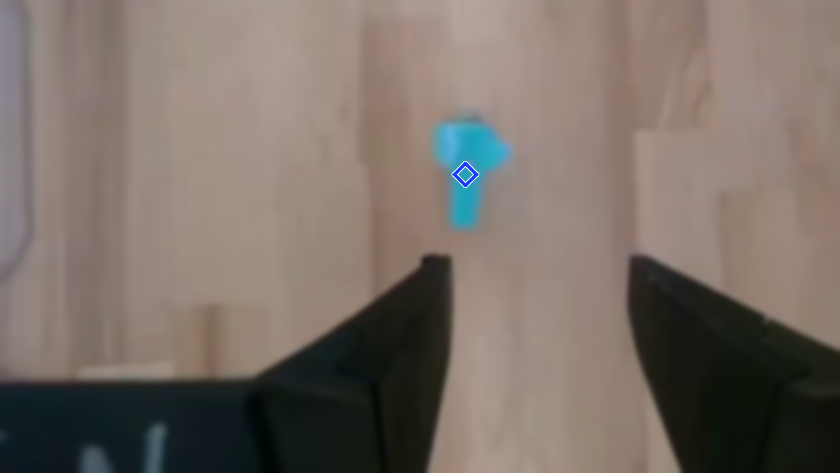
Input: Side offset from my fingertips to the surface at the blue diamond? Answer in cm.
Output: 2.5 left
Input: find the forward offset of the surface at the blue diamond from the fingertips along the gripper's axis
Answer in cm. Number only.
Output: 11.9
